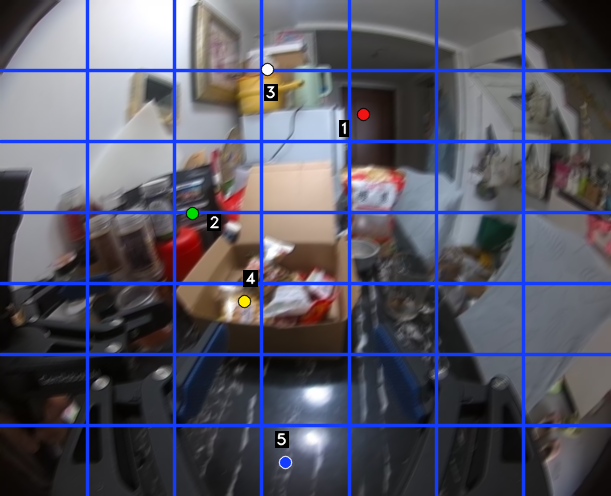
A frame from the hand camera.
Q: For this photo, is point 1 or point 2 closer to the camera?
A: Going with point 2.
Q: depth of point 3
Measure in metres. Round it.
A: 0.83 m or so.
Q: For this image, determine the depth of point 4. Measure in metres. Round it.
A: The camera is 0.41 m from point 4.
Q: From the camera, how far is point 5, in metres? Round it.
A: Estimated at 0.21 m.
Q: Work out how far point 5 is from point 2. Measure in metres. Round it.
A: I'd say 0.52 m.
